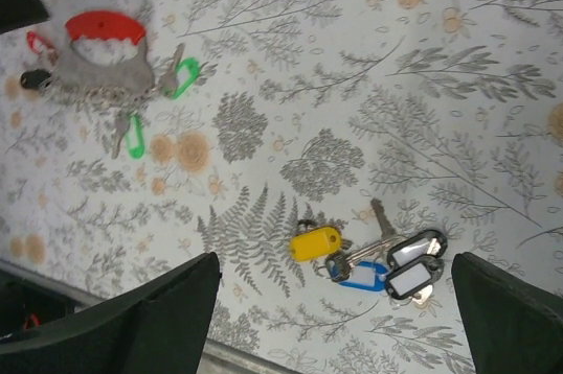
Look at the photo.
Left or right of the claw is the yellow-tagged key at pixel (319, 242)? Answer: Left, judging by the image.
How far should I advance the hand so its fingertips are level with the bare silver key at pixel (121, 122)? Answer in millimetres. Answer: 260 mm from the fingertips.
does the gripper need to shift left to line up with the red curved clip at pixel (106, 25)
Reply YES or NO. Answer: YES
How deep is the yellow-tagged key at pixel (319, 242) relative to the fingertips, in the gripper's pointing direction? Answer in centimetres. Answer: It's 11.3 cm.
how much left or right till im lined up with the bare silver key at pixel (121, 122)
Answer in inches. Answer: 8.9 in to the left, more or less.
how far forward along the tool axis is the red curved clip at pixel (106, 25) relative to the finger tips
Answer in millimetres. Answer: About 331 mm along the axis.
